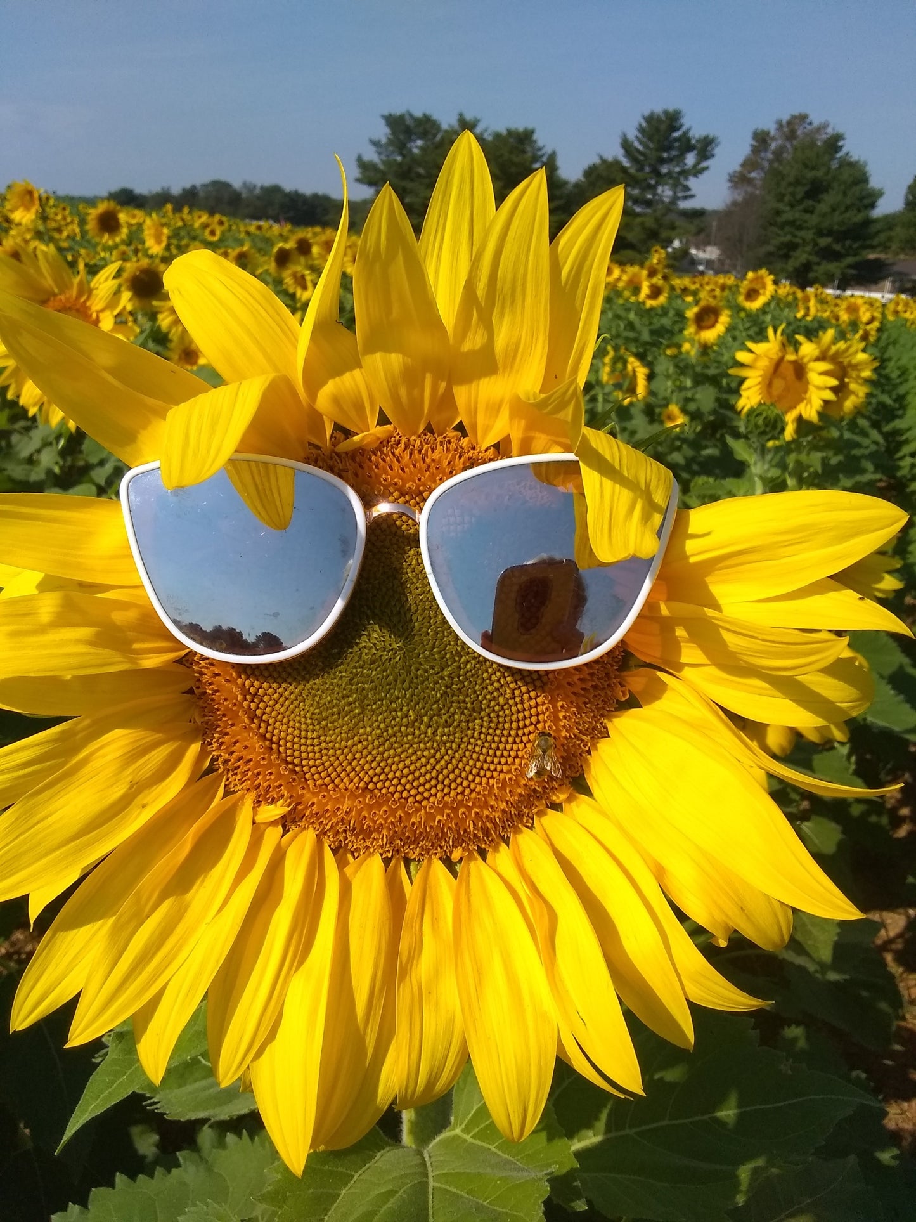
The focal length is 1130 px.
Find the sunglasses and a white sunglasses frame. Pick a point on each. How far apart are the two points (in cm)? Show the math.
Sunglasses: pixel (321, 548), depth ~ 29.2 cm
White sunglasses frame: pixel (428, 561), depth ~ 29.1 cm
Offset across the image ~ 2.8 cm
Depth offset = 29.2 - 29.1 = 0.1 cm
Distance = sqrt(offset across the image**2 + depth offset**2) = sqrt(2.8**2 + 0.1**2) = 2.8 cm
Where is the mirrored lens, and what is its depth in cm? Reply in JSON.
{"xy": [527, 565], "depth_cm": 28.6}
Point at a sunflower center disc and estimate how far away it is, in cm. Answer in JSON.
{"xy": [402, 698], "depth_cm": 31.7}
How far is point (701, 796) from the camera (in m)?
0.30
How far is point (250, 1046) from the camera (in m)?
0.30
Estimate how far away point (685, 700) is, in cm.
30.6
